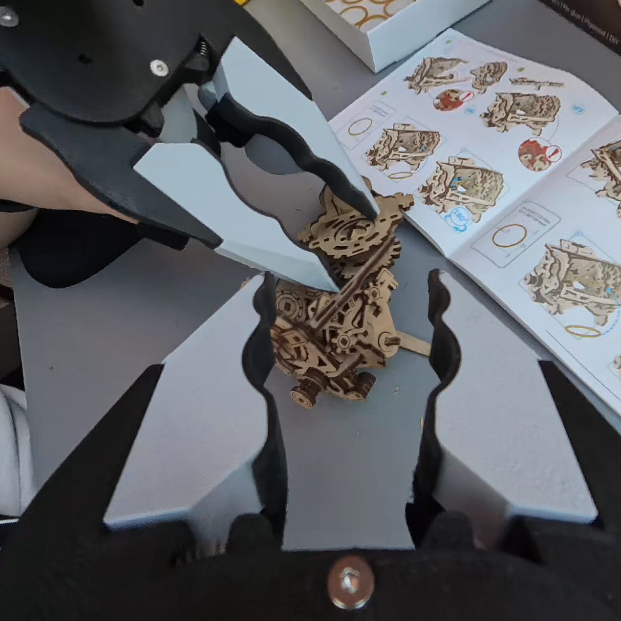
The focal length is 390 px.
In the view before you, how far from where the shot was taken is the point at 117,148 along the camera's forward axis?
0.494 ft

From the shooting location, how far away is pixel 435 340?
107 millimetres

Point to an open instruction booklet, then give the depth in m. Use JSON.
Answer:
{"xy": [599, 245], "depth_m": 0.191}

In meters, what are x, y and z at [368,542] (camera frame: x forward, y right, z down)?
(0.190, 0.031, 0.112)

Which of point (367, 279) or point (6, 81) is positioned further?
point (367, 279)

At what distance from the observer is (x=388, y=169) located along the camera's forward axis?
0.26 meters

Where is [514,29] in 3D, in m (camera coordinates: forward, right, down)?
(0.275, 0.156, -0.212)

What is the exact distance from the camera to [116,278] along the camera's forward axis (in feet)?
1.06

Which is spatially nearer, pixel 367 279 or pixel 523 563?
pixel 523 563

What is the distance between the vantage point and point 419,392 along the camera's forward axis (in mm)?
206

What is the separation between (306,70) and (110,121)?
24.9cm

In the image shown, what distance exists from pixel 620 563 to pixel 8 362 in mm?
533

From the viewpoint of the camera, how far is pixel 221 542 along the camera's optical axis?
0.07 m

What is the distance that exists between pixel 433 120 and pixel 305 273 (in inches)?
6.24

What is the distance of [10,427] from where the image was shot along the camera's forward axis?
294 millimetres

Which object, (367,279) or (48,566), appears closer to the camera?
(48,566)

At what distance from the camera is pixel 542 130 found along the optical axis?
224mm

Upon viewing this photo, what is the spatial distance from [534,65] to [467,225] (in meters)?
0.13
